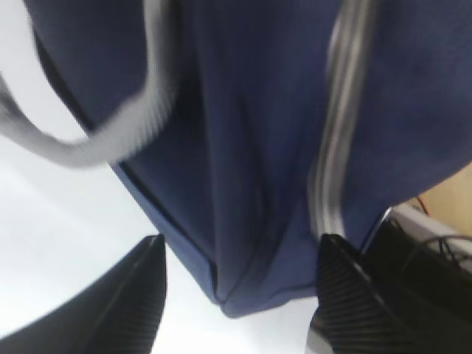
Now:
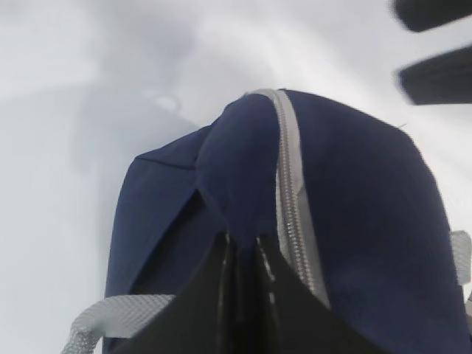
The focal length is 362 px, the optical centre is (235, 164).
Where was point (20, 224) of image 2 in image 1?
out of view
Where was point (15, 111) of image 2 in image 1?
out of view
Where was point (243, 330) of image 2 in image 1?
moved
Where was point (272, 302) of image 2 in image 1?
on the gripper
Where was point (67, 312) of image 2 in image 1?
[11, 159]
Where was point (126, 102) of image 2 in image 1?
out of view
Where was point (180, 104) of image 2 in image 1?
out of view
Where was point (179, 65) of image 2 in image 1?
out of view
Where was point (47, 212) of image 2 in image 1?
out of view
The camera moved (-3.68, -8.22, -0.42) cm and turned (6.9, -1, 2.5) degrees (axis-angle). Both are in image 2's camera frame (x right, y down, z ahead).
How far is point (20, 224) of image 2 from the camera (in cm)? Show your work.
In image 1: out of view, so can't triangulate
Depth ~ 30.6 cm
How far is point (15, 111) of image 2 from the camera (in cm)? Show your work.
In image 1: out of view, so can't triangulate
Depth ~ 31.7 cm
